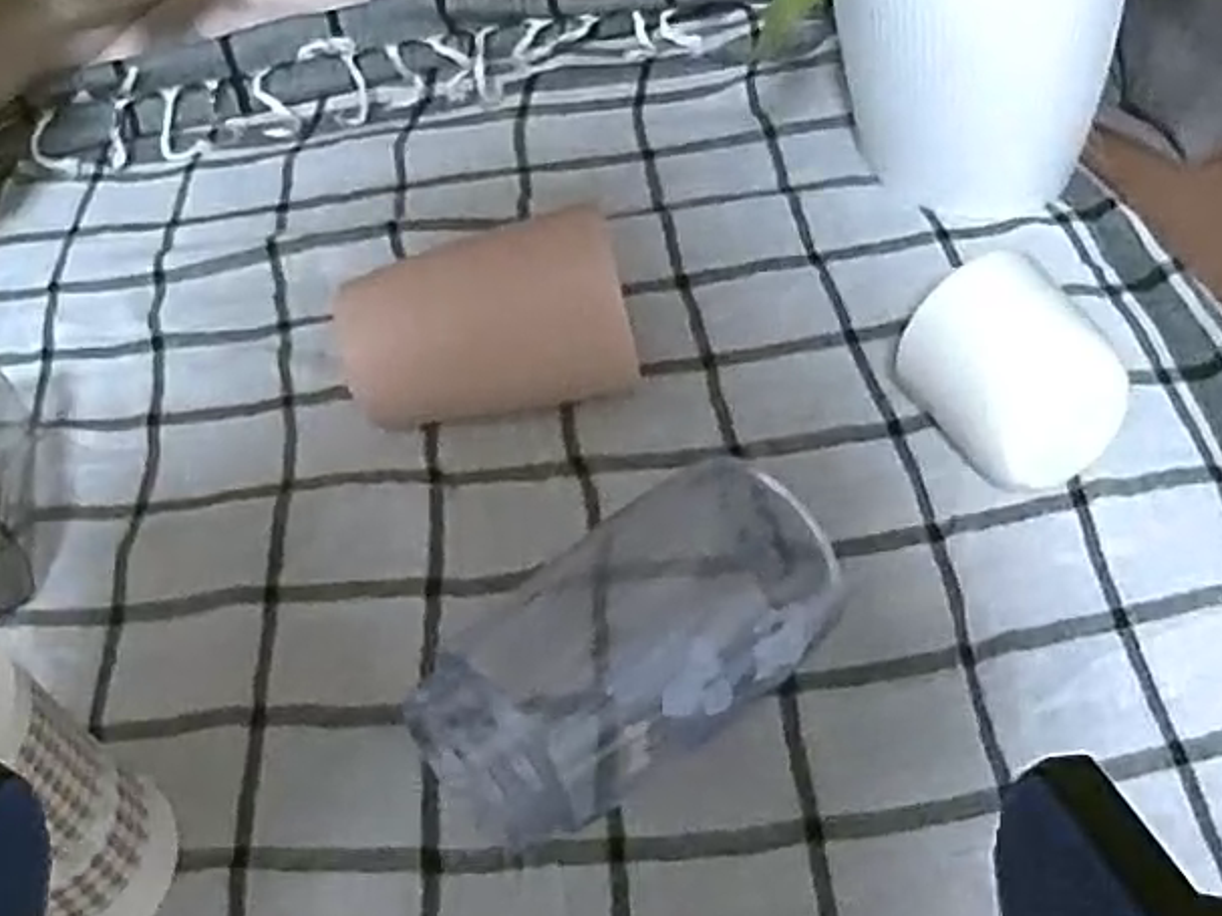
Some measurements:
End to end, the tan cup at (488, 315) spans about 0.11 m.
A gripper closing on the tan cup at (488, 315) needs an opening of about 0.07 m.
The distance from the tan cup at (488, 315) to the small white cup at (1011, 365) is 0.18 m.
Looking through the camera, the tan cup at (488, 315) is about 0.44 m away.
